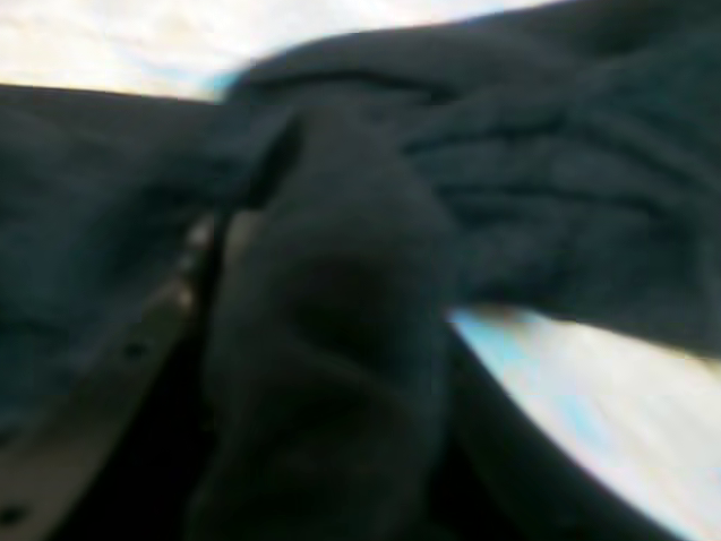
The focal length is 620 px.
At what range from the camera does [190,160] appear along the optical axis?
18.6 centimetres

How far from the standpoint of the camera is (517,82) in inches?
6.76

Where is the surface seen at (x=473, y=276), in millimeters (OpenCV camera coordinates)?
(28, 2, 162)

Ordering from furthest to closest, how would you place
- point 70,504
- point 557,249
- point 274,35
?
point 274,35, point 557,249, point 70,504

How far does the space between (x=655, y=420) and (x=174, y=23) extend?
210mm

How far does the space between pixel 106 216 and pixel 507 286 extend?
0.396 feet

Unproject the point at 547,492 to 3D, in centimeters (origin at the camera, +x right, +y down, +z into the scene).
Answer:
(1.9, 2.3, 6.5)

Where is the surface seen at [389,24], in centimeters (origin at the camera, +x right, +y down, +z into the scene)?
(0.9, -8.3, 21.5)

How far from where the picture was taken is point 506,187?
165mm

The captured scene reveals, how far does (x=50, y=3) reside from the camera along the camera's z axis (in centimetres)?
25.2

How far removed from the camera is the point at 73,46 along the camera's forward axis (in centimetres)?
24.4

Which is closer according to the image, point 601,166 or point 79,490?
point 79,490

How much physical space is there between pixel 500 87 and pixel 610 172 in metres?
0.036

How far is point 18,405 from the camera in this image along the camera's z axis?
0.189 meters

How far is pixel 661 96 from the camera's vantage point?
16.6 centimetres

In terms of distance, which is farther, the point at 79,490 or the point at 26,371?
the point at 26,371

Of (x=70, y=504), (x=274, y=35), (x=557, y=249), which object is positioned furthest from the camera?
(x=274, y=35)

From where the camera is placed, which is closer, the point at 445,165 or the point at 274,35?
the point at 445,165

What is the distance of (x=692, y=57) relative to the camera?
0.167 m

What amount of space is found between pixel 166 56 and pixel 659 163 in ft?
0.561

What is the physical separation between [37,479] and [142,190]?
0.140 m

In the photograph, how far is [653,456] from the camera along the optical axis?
6.65 inches

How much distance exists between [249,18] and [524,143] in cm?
11.8
